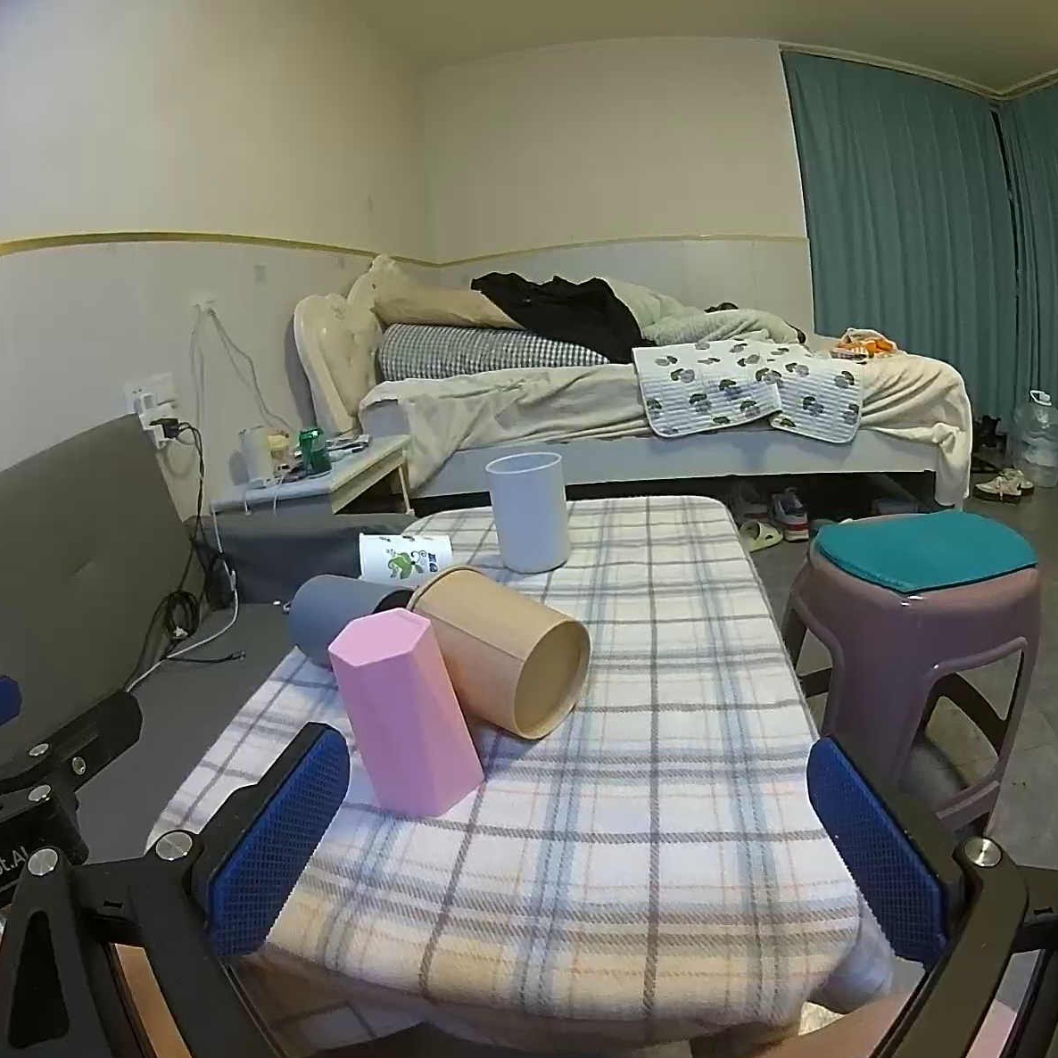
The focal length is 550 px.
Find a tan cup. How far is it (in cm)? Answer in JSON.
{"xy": [515, 657], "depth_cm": 27.9}
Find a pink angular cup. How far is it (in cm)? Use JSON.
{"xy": [410, 730], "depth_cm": 24.4}
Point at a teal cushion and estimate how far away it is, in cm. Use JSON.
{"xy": [946, 549], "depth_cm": 56.5}
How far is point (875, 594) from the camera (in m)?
0.517
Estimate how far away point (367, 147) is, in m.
1.784
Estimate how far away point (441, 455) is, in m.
1.609
